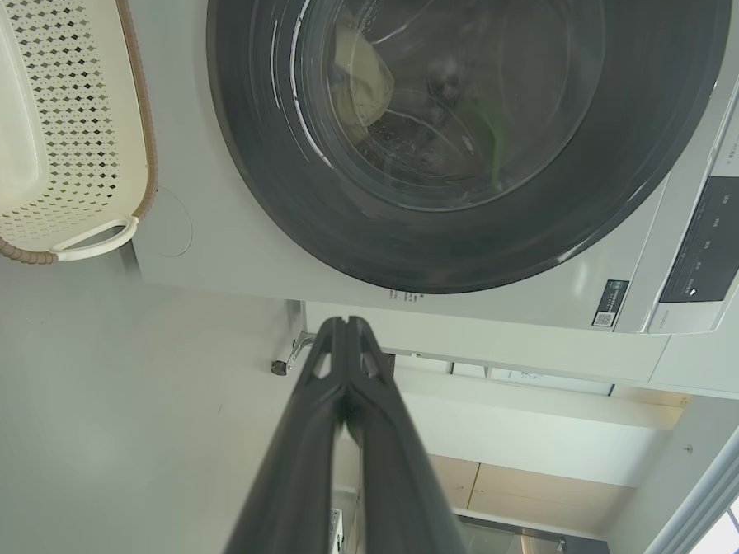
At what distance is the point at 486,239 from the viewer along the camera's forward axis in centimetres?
49.4

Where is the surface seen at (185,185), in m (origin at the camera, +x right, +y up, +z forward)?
(-0.245, 0.122, 0.520)

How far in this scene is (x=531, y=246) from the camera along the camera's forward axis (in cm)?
48.3

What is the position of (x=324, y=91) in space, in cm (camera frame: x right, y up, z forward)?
(-5.7, 23.3, 50.9)

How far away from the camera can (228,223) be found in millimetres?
537

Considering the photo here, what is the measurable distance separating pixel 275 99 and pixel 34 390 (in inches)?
19.94

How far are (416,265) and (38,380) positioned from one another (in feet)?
1.779

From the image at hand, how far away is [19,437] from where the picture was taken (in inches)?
18.68

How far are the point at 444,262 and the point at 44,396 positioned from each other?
0.582m

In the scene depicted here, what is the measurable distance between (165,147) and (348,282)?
11.66 inches

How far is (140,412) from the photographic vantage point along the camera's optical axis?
733 millimetres

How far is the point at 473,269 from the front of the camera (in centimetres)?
49.8

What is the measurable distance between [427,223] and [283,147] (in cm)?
20.2

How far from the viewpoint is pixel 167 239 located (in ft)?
1.825

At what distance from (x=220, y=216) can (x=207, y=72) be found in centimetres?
17.4

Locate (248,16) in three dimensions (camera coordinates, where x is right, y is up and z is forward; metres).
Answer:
(-0.128, 0.278, 0.422)

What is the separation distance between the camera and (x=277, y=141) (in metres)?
0.485

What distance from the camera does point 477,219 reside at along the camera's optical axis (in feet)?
1.644
